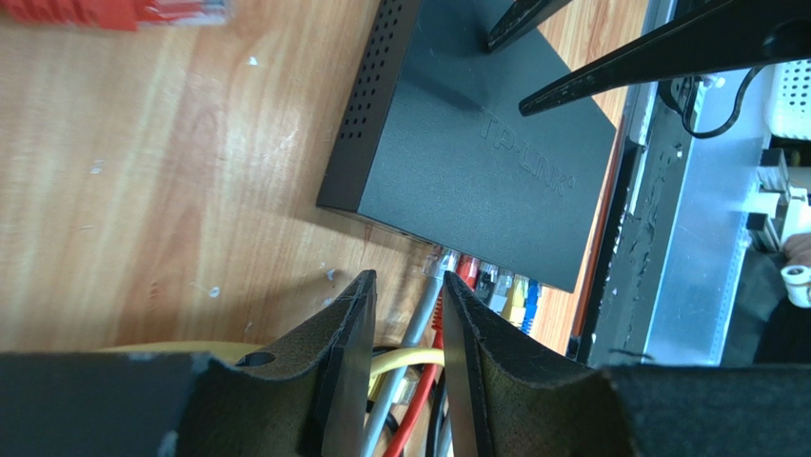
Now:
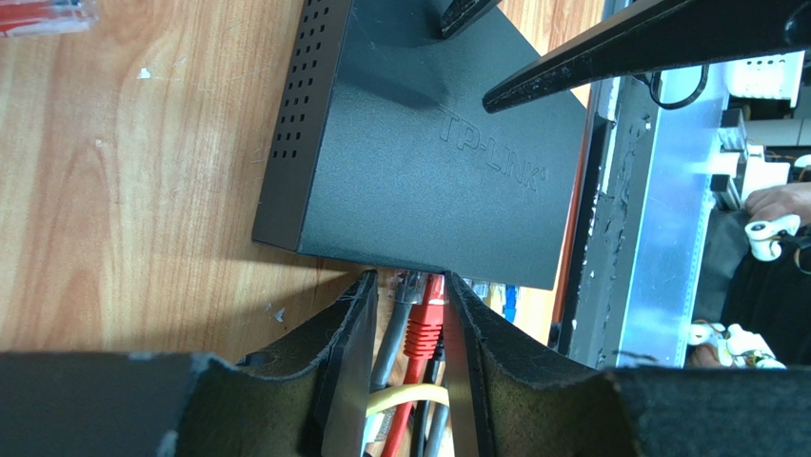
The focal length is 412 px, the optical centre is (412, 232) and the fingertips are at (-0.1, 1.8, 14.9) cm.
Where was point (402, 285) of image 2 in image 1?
[436, 262]
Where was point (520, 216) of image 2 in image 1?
[546, 217]
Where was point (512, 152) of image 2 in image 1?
[542, 157]
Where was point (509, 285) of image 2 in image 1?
[532, 280]
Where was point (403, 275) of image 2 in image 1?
[437, 254]
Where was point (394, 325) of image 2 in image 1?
[426, 296]
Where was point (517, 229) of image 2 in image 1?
[542, 229]
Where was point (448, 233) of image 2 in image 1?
[481, 222]
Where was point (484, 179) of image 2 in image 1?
[515, 178]
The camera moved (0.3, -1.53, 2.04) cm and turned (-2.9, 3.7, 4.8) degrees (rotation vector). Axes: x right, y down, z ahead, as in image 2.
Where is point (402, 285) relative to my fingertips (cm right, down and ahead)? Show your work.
Same point in image 1: (436, 262)
Lens distortion: small
Without the rotation = (436, 262) rotated by (2.9, -3.7, -4.8) degrees = (411, 240)
Parallax in y = 240 - 285 = -45 px
Pixels from centre = 240 - 232 = 8 px
Depth = (focal length · move down - pixels from centre · move ahead) / parallax = (412 · (-1.53) - 8 · 2.04) / (-45) = (-630.36 - 16.32) / (-45) = -646.68 / (-45) = 14.4 cm
Right of the camera = (x - centre x) · depth / focal length = (402 - 412) · 14.4 / 412 = -0.3 cm
Down from the camera = (y - centre y) · depth / focal length = (285 - 232) · 14.4 / 412 = 1.9 cm
From the fingertips = (right, down, depth) - fingertips = (-0.3, 1.9, 14.4) - (-0.1, 1.8, 14.9) = (-0.2, 0.1, -0.5) cm
Between the fingers? yes
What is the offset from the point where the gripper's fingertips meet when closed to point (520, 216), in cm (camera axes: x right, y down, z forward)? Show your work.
Same point in image 1: (546, 217)
Lens distortion: small
Without the rotation = (546, 217) rotated by (2.9, -3.7, -4.8) degrees = (515, 187)
Parallax in y = 187 - 216 = -29 px
Pixels from centre = 187 - 232 = -45 px
Depth = (focal length · move down - pixels from centre · move ahead) / parallax = (412 · (-1.53) - (-45) · 2.04) / (-29) = (-630.36 - (-91.8)) / (-29) = -538.56 / (-29) = 18.6 cm
Right of the camera = (x - centre x) · depth / focal length = (520 - 412) · 18.6 / 412 = 4.9 cm
Down from the camera = (y - centre y) · depth / focal length = (216 - 232) · 18.6 / 412 = -0.7 cm
From the fingertips = (right, down, depth) - fingertips = (4.9, -0.7, 18.6) - (-0.1, 1.8, 14.9) = (5.0, -2.5, 3.7) cm
Between the fingers? no
